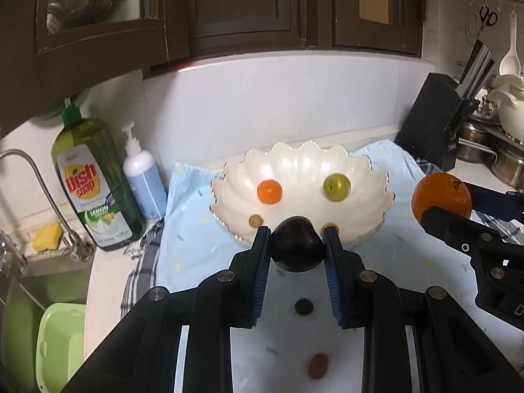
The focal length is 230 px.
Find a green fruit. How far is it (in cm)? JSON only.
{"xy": [337, 185], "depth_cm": 38.6}
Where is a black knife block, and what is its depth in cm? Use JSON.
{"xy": [427, 132], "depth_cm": 48.7}
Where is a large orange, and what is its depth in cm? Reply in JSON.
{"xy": [442, 190], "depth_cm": 12.7}
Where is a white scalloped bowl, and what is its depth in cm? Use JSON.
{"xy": [300, 170], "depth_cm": 46.4}
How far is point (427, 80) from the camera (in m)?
0.441
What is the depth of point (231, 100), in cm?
39.7
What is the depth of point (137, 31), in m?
0.209
